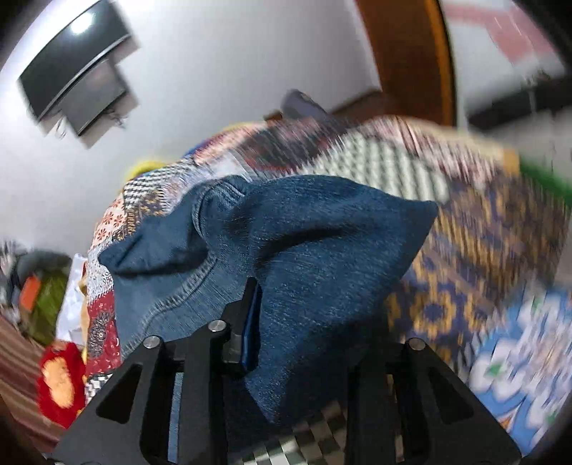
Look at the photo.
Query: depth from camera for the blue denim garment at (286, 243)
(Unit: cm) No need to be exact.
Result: 10 cm from the camera.
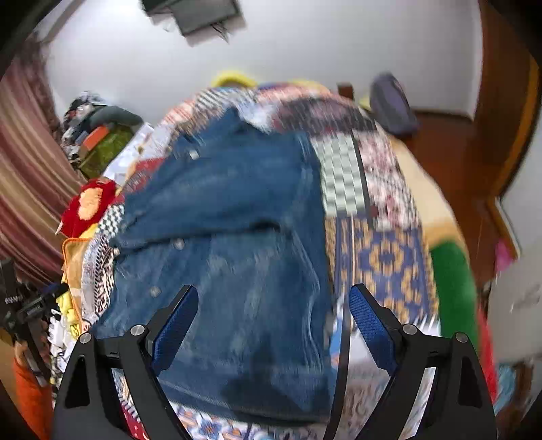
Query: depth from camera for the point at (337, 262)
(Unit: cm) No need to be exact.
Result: 24 cm from the camera.
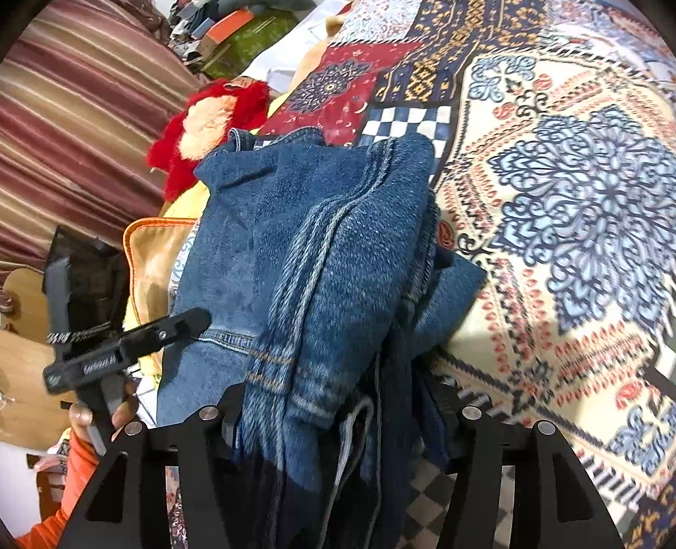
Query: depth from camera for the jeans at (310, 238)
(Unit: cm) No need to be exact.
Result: 8 cm from the camera.
